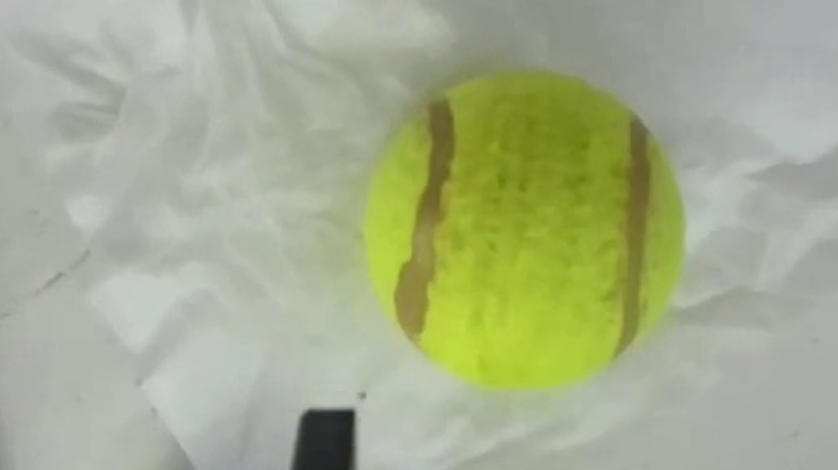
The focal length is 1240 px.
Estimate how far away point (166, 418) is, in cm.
27.1
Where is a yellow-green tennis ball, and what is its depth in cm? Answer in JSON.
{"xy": [526, 228], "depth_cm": 21.5}
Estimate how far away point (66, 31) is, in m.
0.26
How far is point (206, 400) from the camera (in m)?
0.27
